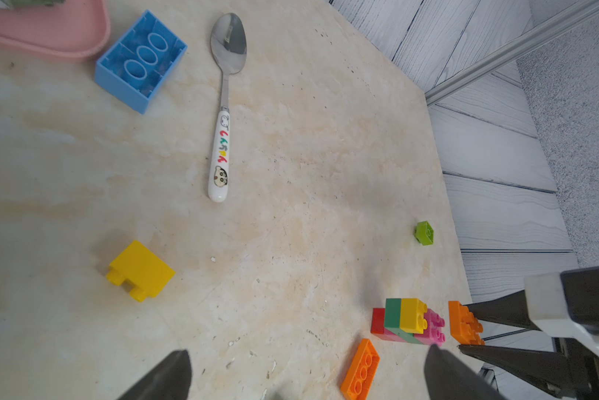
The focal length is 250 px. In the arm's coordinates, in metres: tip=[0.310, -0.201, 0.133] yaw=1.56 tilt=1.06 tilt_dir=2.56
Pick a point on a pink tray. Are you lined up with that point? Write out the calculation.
Pink tray: at (63, 31)
Where the gripper would land, going straight down: (185, 339)
Gap right in the image ≈ -0.108 m
Gap up in the image ≈ 0.177 m
Image right, in the arm's axes = (cos(yaw), sin(yaw)) = (cos(1.56), sin(1.56)) = (0.011, 1.000)
Image up, in the arm's axes = (-sin(yaw), cos(yaw)) = (-1.000, 0.011)
Move = gap right · image right + gap up · image up = -0.108 · (0.011, 1.000) + 0.177 · (-1.000, 0.011) = (-0.178, -0.106) m
Goal = tip + move = (0.310, -0.201) + (-0.178, -0.106) = (0.132, -0.307) m
Length of the move = √((-0.178)² + (-0.106)²) = 0.207 m
Lined up (within 0.02 m)? 0.207 ≥ 0.02, so no
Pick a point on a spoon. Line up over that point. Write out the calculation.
Spoon: at (228, 45)
Where the gripper would land, going straight down: (185, 339)
Gap right in the image ≈ -0.006 m, after correcting for the viewing angle (in raw pixels, the point is right of the landing spot)
Gap up in the image ≈ 0.247 m
Image right, in the arm's axes = (cos(yaw), sin(yaw)) = (cos(1.56), sin(1.56)) = (0.011, 1.000)
Image up, in the arm's axes = (-sin(yaw), cos(yaw)) = (-1.000, 0.011)
Move = gap right · image right + gap up · image up = -0.006 · (0.011, 1.000) + 0.247 · (-1.000, 0.011) = (-0.247, -0.003) m
Goal = tip + move = (0.310, -0.201) + (-0.247, -0.003) = (0.063, -0.204) m
Length of the move = √((-0.247)² + (-0.003)²) = 0.247 m
Lined up to begin with (within 0.02 m)? 0.247 ≥ 0.02, so no
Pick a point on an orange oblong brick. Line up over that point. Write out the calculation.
Orange oblong brick: at (465, 326)
Where the gripper would land, going straight down: (185, 339)
Gap right in the image ≈ 0.202 m
Gap up in the image ≈ 0.005 m
Image right, in the arm's axes = (cos(yaw), sin(yaw)) = (cos(1.56), sin(1.56)) = (0.011, 1.000)
Image up, in the arm's axes = (-sin(yaw), cos(yaw)) = (-1.000, 0.011)
Move = gap right · image right + gap up · image up = 0.202 · (0.011, 1.000) + 0.005 · (-1.000, 0.011) = (-0.003, 0.202) m
Goal = tip + move = (0.310, -0.201) + (-0.003, 0.202) = (0.307, 0.001) m
Length of the move = √((-0.003)² + 0.202²) = 0.202 m
Lined up to begin with (within 0.02 m)? 0.202 ≥ 0.02, so no
